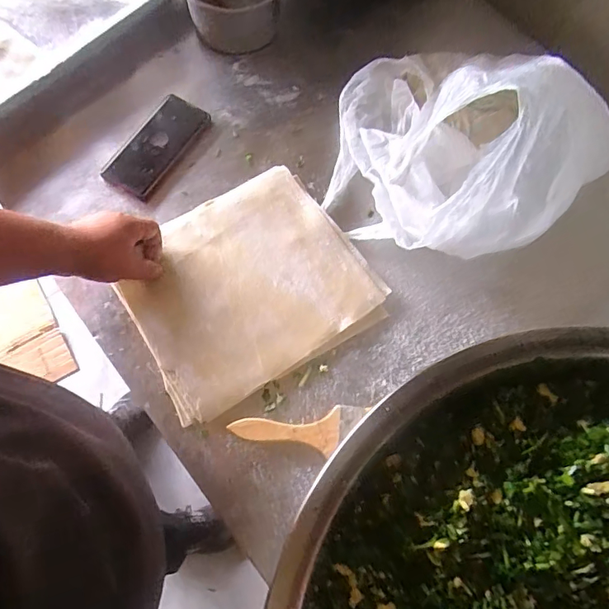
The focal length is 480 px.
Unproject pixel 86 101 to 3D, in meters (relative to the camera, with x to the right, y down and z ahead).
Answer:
(-0.327, -0.305, 0.713)

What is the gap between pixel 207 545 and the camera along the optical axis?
1147mm

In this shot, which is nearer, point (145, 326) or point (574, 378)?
point (574, 378)

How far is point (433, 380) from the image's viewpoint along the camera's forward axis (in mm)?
414

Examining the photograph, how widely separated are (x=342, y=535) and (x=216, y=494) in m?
0.183

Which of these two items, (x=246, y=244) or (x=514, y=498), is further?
(x=246, y=244)

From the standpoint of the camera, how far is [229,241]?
0.614 m

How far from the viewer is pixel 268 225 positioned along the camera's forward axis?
0.621m

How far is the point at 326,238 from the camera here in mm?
618

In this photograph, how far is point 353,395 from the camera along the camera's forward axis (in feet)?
1.854

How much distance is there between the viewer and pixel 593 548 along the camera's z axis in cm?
41.0

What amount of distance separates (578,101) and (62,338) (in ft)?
4.427

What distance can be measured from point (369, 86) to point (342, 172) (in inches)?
5.12

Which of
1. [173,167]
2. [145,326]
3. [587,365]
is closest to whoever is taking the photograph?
[587,365]

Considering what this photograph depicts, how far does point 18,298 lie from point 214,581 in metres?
1.025

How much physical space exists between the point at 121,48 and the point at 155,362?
19.13 inches

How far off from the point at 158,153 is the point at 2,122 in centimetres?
23.6

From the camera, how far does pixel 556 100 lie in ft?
1.428

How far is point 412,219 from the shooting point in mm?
535

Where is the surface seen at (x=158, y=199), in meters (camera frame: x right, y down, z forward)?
(-0.196, -0.142, 0.641)

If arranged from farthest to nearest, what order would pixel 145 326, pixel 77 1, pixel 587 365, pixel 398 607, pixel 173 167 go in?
1. pixel 77 1
2. pixel 173 167
3. pixel 145 326
4. pixel 587 365
5. pixel 398 607

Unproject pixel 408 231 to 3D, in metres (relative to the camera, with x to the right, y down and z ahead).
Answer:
(0.117, -0.082, 0.535)

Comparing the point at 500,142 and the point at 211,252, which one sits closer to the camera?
the point at 500,142
